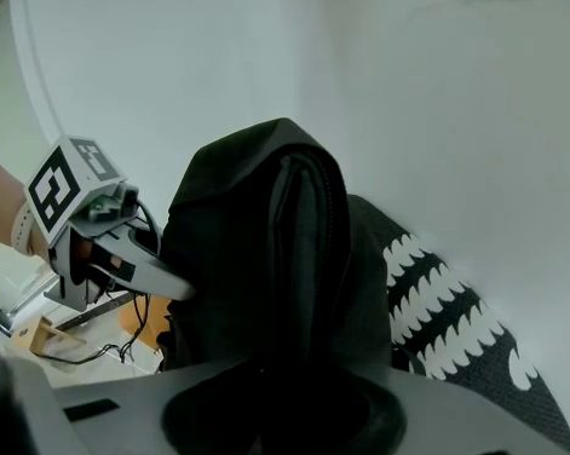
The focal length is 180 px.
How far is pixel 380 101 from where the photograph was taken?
0.714ft

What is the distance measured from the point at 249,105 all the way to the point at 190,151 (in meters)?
0.340

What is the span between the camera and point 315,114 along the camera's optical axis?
1.317 feet

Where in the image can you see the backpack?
[268, 243]

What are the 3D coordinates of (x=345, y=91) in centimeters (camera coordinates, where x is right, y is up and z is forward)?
(10.2, 24.0, 27.7)

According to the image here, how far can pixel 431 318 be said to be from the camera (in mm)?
161

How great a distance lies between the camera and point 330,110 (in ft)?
1.123

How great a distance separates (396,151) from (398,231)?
0.384 feet

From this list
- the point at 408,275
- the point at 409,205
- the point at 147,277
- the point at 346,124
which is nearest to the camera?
the point at 147,277

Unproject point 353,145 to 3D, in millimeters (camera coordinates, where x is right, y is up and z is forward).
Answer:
(126, 154, 318)

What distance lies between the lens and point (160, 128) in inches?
27.52

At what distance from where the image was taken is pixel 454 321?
0.455 feet

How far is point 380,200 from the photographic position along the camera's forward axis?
296mm

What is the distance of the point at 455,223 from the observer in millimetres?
167

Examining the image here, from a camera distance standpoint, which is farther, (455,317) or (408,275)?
(408,275)

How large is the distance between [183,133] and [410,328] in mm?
1000

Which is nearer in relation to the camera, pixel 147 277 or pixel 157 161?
pixel 147 277

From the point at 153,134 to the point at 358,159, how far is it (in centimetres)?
87.6
